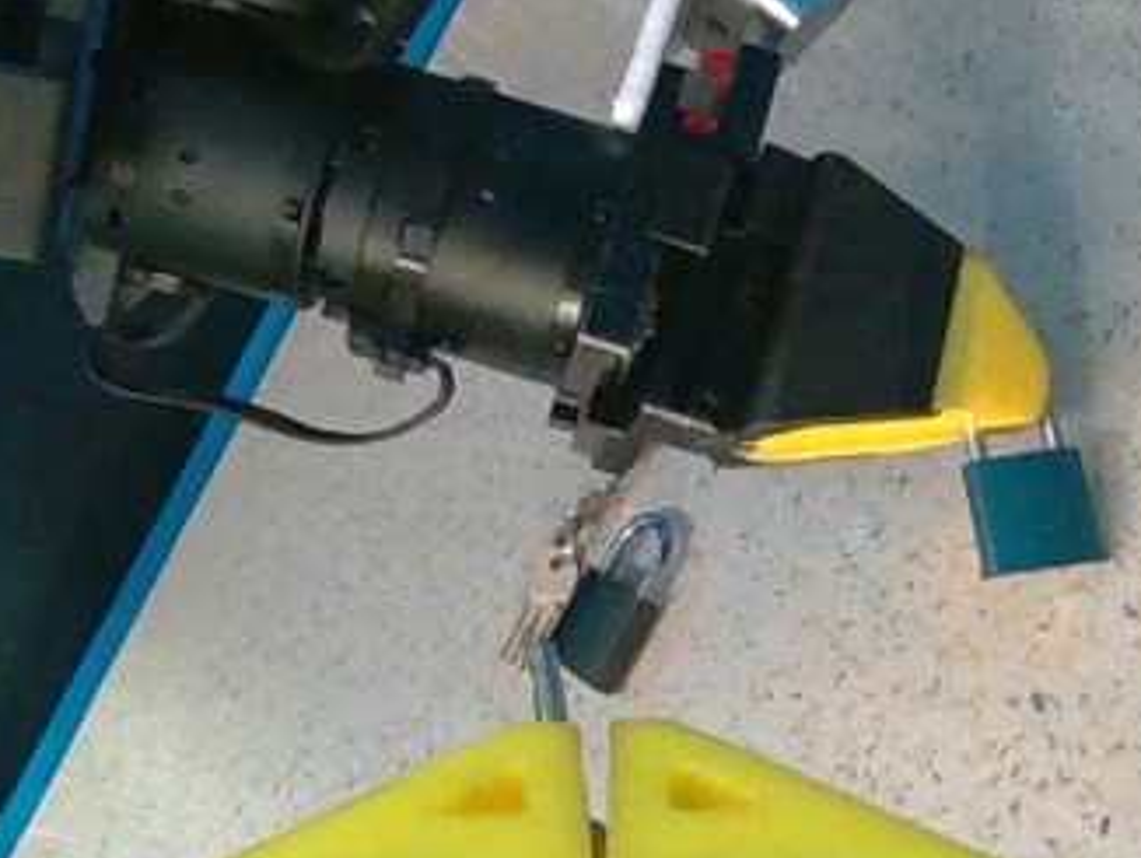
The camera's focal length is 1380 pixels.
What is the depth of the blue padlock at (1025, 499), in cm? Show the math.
Physical span ≈ 2.6 cm
Endpoints: (972, 513), (1091, 483)
Span in the image = √((1091 − 972)² + (513 − 483)²) = 123 px
Depth = focal length × physical span / span in the image = 1380 × 2.6 / 123 = 29.2 cm
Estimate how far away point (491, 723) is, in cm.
42.0
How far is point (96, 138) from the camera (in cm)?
25.9
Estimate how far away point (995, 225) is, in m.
0.364
